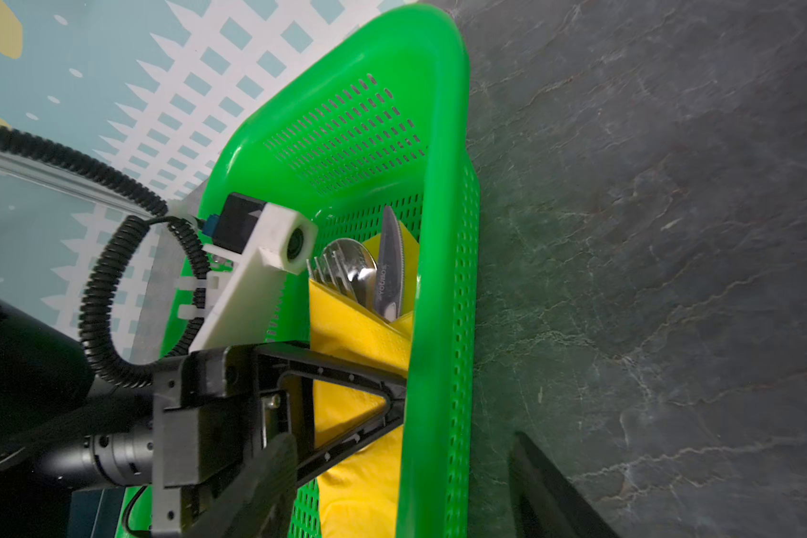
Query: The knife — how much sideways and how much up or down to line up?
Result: left 0.3 cm, up 1.0 cm
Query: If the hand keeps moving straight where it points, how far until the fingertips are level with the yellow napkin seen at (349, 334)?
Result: approx. 8.2 cm
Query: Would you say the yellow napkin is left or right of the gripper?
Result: left
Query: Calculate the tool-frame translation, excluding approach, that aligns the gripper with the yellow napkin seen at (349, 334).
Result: left 2.6 cm, down 2.0 cm
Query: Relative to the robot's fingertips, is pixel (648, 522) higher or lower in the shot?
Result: lower
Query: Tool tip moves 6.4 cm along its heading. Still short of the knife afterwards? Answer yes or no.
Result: yes
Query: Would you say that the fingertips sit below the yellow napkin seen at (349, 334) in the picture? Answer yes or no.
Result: yes
